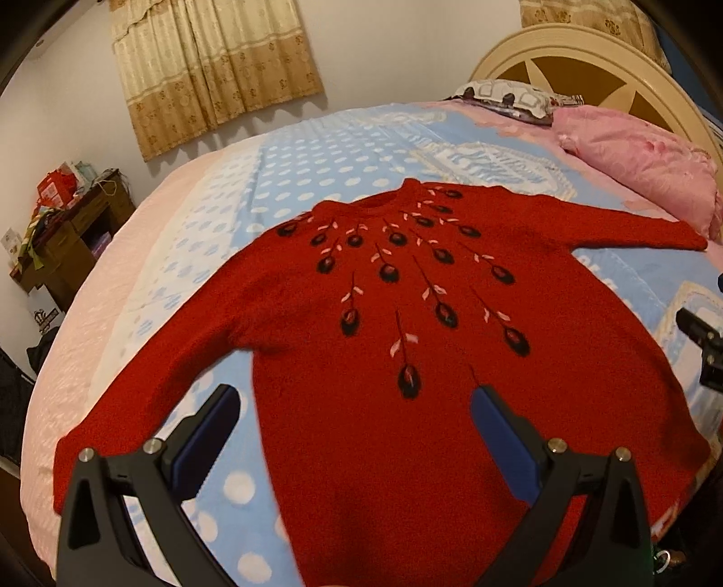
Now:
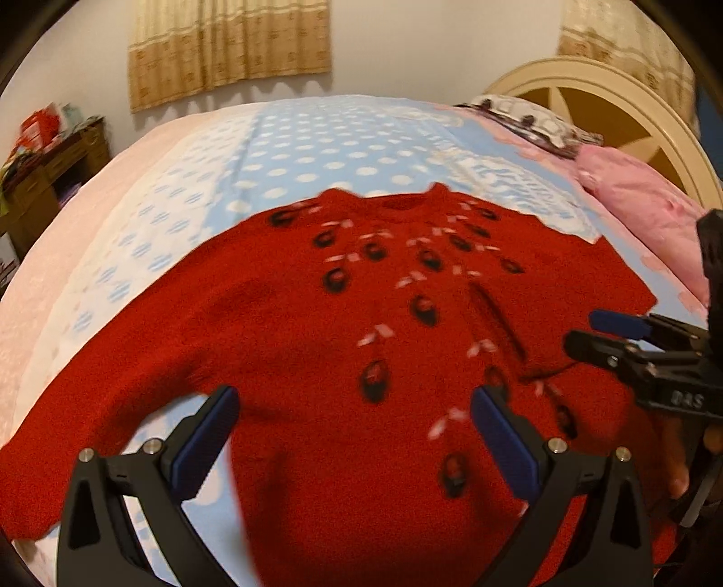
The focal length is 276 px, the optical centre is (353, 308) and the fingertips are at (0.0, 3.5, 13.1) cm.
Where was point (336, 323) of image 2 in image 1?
[326, 291]
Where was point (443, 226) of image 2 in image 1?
[411, 211]
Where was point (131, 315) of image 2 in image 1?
[183, 314]
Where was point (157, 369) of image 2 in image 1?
[203, 347]
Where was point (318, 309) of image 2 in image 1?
[314, 284]
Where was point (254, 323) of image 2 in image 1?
[271, 301]
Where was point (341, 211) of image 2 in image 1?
[330, 217]
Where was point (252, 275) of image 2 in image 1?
[268, 271]
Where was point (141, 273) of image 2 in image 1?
[188, 286]
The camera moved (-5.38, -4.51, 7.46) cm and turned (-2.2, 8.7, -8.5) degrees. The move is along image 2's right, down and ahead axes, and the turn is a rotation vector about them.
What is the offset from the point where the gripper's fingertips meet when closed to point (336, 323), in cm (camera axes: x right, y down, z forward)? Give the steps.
Match in image 1: (326, 291)
Lens distortion: small
Without the rotation = (326, 291) rotated by (2.2, -8.7, 8.5) degrees = (286, 273)
Parallax in x = 286 - 336 = -50 px
Pixels from centre = 286 - 353 = -67 px
Depth = (focal length × move right - pixels from centre × move ahead) / parallax = (276 × (-5.38) - (-67) × 7.46) / (-50) = (-1484.88 - (-499.82)) / (-50) = -985.06 / (-50) = 19.7 cm
Right of the camera = (x - centre x) × depth / focal length = (336 - 353) × 19.7 / 276 = -1.2 cm
Down from the camera = (y - centre y) × depth / focal length = (323 - 308) × 19.7 / 276 = 1.1 cm
From the fingertips = (right, down, depth) - fingertips = (-1.2, 1.1, 19.7) - (0.0, 3.5, 13.1) = (-1.2, -2.4, 6.6) cm
Between the fingers? no
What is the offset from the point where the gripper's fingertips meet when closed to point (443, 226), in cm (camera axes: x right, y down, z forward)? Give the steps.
Match in image 1: (411, 211)
Lens distortion: small
Without the rotation = (411, 211) rotated by (2.2, -8.7, 8.5) degrees = (383, 208)
Parallax in x = 383 - 443 = -60 px
Pixels from centre = 383 - 353 = 30 px
Depth = (focal length × move right - pixels from centre × move ahead) / parallax = (276 × (-5.38) - 30 × 7.46) / (-60) = (-1484.88 - 223.8) / (-60) = -1708.68 / (-60) = 28.5 cm
Right of the camera ≈ 10.0 cm
Down from the camera ≈ -9.2 cm
From the fingertips = (right, down, depth) - fingertips = (10.0, -9.2, 28.5) - (0.0, 3.5, 13.1) = (10.0, -12.7, 15.4) cm
Between the fingers? no
